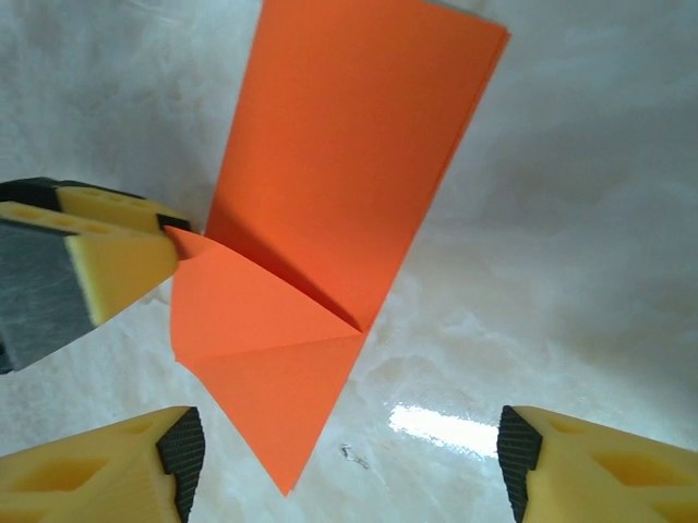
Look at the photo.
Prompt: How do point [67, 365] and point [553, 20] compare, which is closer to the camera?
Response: point [553, 20]

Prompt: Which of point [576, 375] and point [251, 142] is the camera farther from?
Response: point [251, 142]

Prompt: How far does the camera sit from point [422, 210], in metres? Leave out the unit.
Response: 0.134

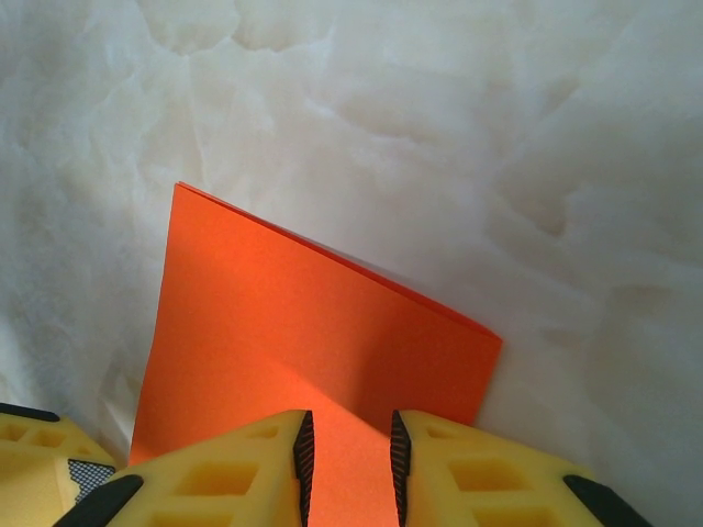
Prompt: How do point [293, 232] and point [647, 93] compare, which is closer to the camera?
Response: point [647, 93]

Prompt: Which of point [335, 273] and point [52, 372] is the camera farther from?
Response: point [52, 372]

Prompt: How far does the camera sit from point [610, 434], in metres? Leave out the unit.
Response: 0.072

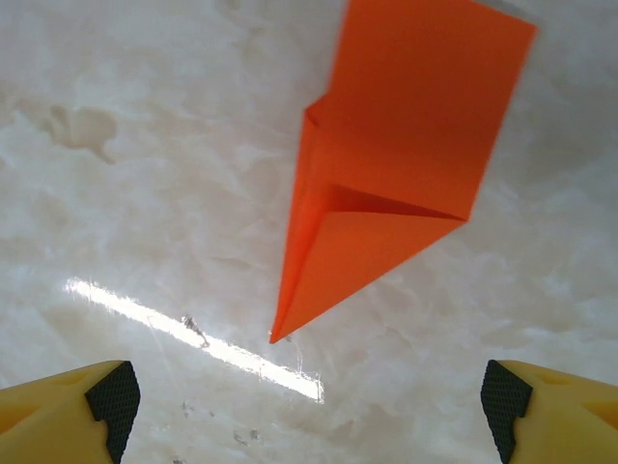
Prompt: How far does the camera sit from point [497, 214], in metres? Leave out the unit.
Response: 0.214

